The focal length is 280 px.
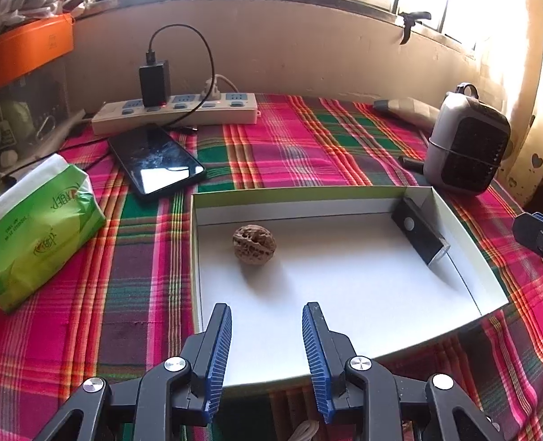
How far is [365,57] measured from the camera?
491 mm

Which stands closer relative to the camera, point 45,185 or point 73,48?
point 45,185

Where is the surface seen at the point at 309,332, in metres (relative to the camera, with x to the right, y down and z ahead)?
(0.015, 0.042, 0.098)

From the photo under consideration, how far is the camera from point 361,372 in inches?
2.75

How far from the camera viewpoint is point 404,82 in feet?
1.760

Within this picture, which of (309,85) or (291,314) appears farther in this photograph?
(309,85)

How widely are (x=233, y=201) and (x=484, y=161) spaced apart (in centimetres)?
32.1

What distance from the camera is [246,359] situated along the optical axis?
156mm

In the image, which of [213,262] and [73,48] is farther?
[73,48]

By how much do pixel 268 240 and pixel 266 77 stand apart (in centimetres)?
42.7

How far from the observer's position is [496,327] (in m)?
0.180

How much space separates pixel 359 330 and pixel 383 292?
0.042 metres

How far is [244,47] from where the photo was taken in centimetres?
45.3

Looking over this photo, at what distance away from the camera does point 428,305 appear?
195 mm

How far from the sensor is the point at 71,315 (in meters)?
0.158

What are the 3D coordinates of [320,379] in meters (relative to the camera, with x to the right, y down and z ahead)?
(0.016, 0.050, 0.076)

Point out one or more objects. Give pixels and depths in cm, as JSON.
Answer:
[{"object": "black charger", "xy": [154, 81], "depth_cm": 33.8}]

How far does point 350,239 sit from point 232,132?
0.726 ft
